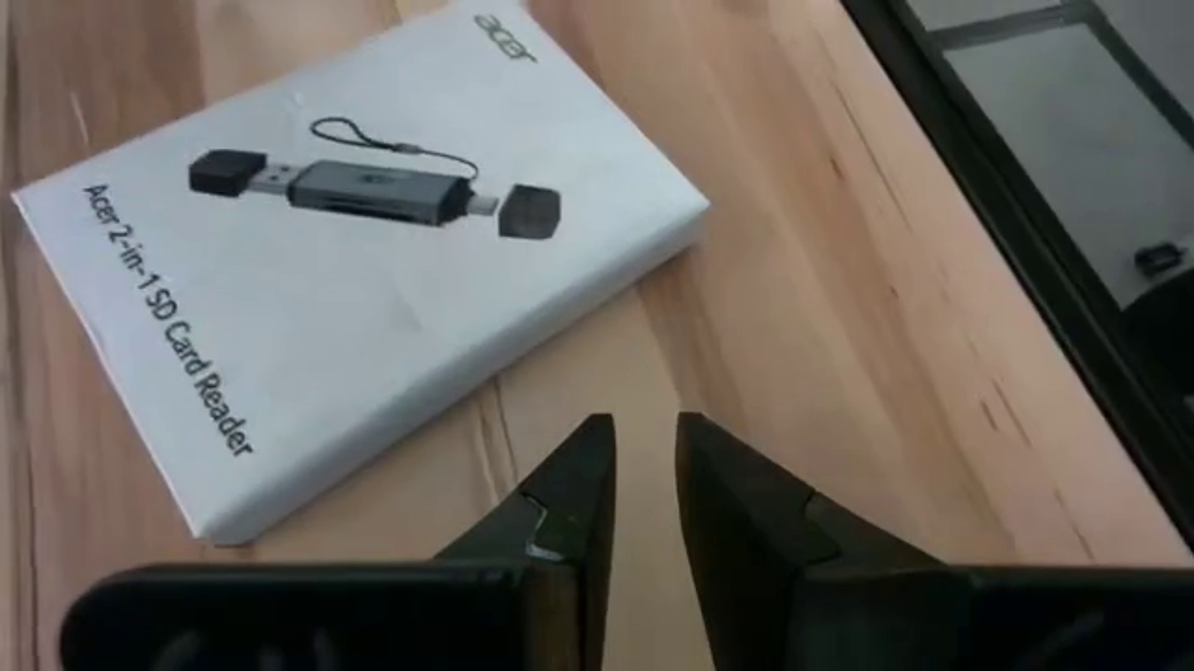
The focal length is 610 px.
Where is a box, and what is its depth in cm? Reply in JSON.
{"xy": [357, 245], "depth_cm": 13.2}
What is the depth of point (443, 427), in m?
0.126
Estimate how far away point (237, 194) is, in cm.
13.7
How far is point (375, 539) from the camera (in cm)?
11.6
